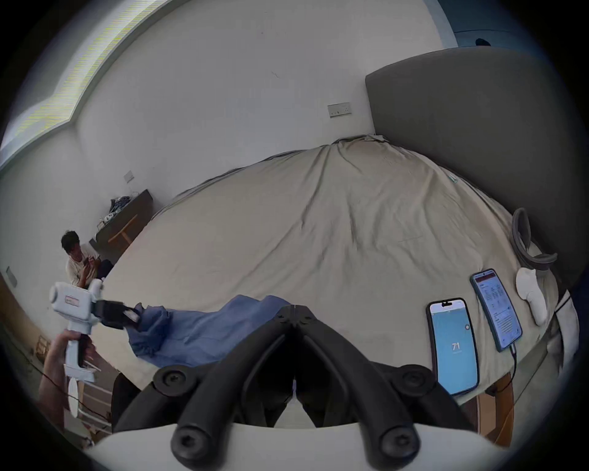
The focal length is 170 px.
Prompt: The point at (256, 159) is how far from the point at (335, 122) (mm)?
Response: Approximately 706 mm.

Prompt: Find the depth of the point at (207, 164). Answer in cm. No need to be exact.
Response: Estimated at 133 cm.

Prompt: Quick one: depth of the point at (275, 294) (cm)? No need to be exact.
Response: The depth is 34 cm.

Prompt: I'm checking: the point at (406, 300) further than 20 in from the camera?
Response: no

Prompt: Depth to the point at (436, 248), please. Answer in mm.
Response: Around 293 mm.

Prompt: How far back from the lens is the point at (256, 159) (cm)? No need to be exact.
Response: 134 cm or so.

